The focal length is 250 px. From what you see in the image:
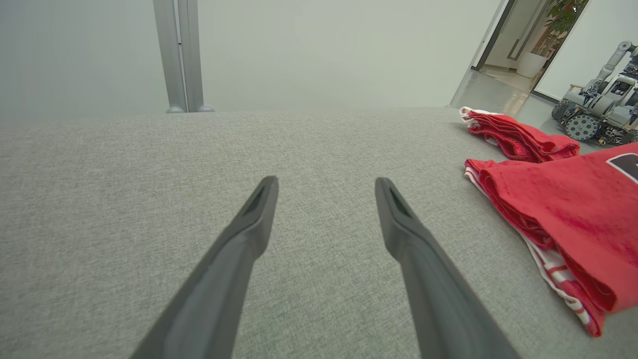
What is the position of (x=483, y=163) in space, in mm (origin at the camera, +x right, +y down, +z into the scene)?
(191, -9, 276)

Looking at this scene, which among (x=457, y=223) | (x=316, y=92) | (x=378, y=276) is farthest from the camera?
(x=316, y=92)

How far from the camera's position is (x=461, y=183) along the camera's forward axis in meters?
0.268

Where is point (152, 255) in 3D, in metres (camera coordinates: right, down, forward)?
(-0.097, 0.049, 0.139)

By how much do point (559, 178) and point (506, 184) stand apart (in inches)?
2.16

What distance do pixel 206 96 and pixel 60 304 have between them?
0.548 meters

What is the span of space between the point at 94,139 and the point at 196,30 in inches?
15.04

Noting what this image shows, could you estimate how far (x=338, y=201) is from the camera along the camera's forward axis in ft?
0.668

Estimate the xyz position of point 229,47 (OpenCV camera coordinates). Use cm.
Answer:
(-20.0, -27.8, 53.6)

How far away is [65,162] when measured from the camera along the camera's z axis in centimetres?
18.4

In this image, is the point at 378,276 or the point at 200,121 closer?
the point at 378,276

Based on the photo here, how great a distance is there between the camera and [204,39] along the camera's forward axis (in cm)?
50.5

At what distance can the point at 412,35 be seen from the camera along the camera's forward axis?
2.404ft

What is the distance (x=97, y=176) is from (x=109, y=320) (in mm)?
117

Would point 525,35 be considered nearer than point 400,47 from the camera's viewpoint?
No

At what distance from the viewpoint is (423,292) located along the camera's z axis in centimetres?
6.3

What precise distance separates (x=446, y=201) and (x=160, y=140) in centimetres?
28.4

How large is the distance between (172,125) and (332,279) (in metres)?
0.235

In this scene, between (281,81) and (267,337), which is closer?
(267,337)

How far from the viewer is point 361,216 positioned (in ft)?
0.643

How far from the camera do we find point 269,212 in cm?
8.9

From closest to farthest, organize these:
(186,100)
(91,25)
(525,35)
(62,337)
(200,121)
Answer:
(62,337)
(200,121)
(91,25)
(186,100)
(525,35)

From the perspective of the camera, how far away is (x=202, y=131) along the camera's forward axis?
10.25 inches
